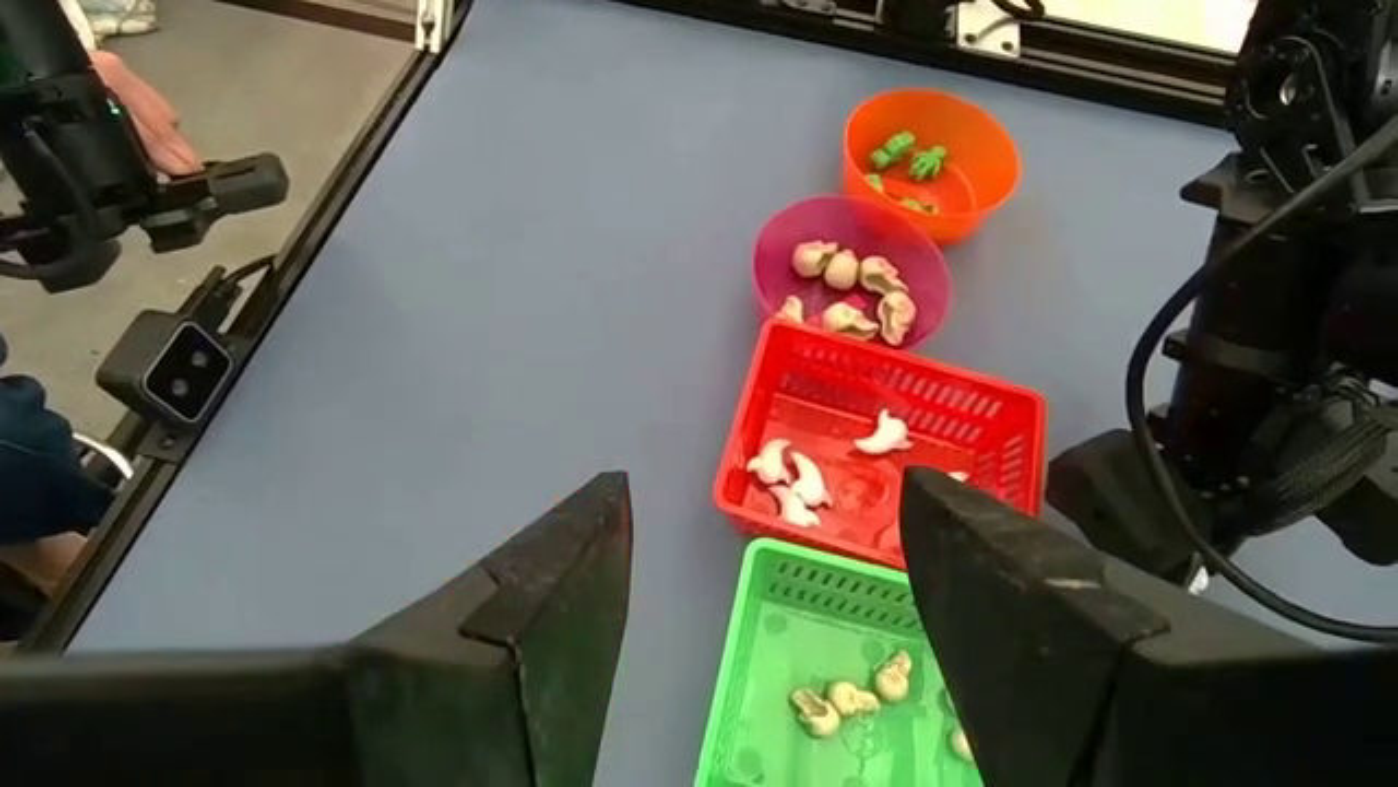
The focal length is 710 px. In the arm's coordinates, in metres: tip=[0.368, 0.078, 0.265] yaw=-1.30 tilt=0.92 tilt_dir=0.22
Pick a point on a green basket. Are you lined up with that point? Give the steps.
Green basket: pixel (822, 621)
Spot straight below the gripper: (690, 731)
Gap right in the image ≈ 0.067 m
Gap up in the image ≈ 0.050 m
Image right, in the arm's axes = (cos(yaw), sin(yaw)) = (cos(-1.30), sin(-1.30)) = (0.267, -0.964)
Image up, in the arm's axes = (-sin(yaw), cos(yaw)) = (0.964, 0.267)
Move = gap right × image right + gap up × image up = 0.067 × (0.267, -0.964) + 0.050 × (0.964, 0.267) = (0.066, -0.051) m
Target = tip + move = (0.368, 0.078) + (0.066, -0.051) = (0.434, 0.027) m
Length of the move = √(0.066² + (-0.051)²) = 0.083 m
Lined up (within 0.02 m)? 0.083 ≥ 0.02, so no
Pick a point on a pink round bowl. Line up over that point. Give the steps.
Pink round bowl: pixel (837, 219)
Spot straight below the gripper: (690, 731)
Gap right in the image ≈ 0.090 m
Gap up in the image ≈ 0.291 m
Image right, in the arm's axes = (cos(yaw), sin(yaw)) = (cos(-1.30), sin(-1.30)) = (0.267, -0.964)
Image up, in the arm's axes = (-sin(yaw), cos(yaw)) = (0.964, 0.267)
Move = gap right × image right + gap up × image up = 0.090 × (0.267, -0.964) + 0.291 × (0.964, 0.267) = (0.305, -0.009) m
Target = tip + move = (0.368, 0.078) + (0.305, -0.009) = (0.673, 0.069) m
Length of the move = √(0.305² + (-0.009)²) = 0.305 m
Lined up to begin with (within 0.02 m)? 0.305 ≥ 0.02, so no
